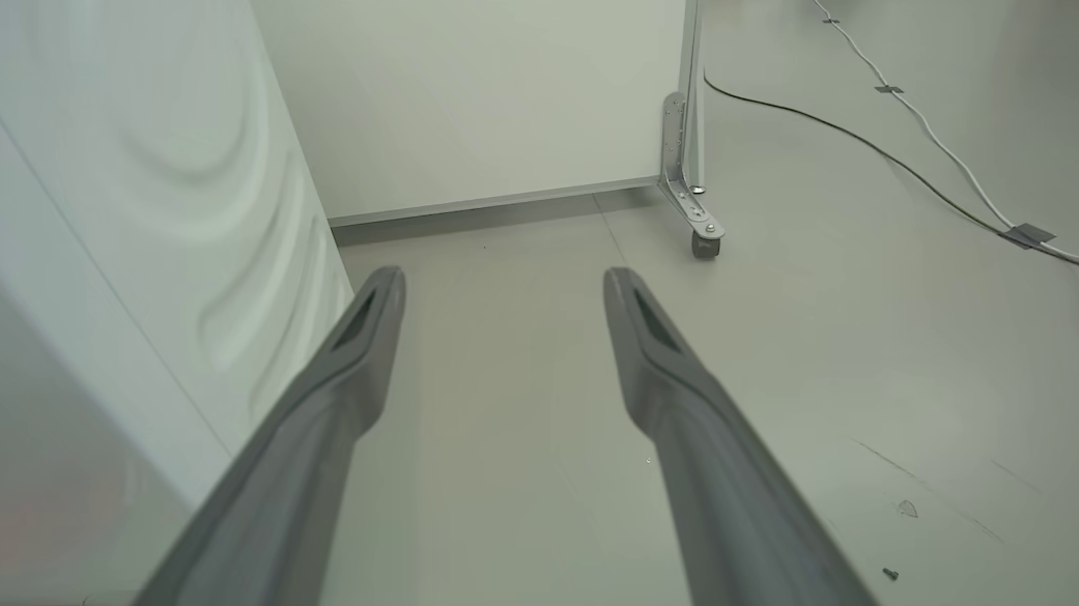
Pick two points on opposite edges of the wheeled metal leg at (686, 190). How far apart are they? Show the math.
Actual span: about 26.7 cm
Opposite edges: (663, 112), (706, 258)
Span in pixels = sqrt((706 - 663)^2 + (258 - 112)^2) = 152 px
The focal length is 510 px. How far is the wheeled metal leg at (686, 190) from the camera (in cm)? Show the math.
Distance = focal length * actual span / span in pixels = 510 * 26.7 / 152 = 89.6 cm
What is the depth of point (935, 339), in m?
0.679
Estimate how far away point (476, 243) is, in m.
0.997
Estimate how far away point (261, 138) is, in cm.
54.7
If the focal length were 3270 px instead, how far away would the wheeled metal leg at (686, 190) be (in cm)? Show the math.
Distance = focal length * actual span / span in pixels = 3270 * 26.7 / 152 = 574.4 cm
